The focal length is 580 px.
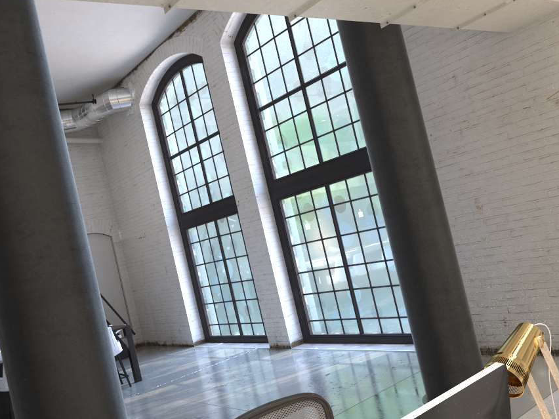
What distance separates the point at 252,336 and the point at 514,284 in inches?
208

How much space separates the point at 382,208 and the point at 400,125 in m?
0.73

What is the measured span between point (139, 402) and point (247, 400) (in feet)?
6.24

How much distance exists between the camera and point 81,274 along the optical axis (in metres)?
3.01

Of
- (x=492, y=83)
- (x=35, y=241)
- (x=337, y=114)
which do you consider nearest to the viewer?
(x=35, y=241)

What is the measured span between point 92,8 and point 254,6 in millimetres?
5774

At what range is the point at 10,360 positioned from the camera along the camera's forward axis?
2.89 m

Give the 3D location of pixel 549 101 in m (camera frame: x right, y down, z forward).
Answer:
(2.39, -0.95, 5.11)

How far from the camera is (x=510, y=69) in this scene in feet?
17.5

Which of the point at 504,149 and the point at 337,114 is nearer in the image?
the point at 504,149

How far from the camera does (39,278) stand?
2.87 m

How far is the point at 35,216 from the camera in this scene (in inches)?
114

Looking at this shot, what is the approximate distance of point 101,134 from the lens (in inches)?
506

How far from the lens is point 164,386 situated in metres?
8.11

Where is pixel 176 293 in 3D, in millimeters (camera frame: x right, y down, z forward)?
(-1994, 1622, 11273)

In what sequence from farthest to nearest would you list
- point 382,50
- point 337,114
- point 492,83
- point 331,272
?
point 331,272
point 337,114
point 492,83
point 382,50

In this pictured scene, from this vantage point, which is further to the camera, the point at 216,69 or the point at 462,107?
the point at 216,69

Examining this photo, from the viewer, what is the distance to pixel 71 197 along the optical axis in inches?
122

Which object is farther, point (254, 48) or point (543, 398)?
point (254, 48)

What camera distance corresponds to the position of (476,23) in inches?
187

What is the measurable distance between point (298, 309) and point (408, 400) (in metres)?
3.80

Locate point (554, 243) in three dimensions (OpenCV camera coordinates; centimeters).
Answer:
(252, 31, 527)

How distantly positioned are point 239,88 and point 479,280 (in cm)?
476
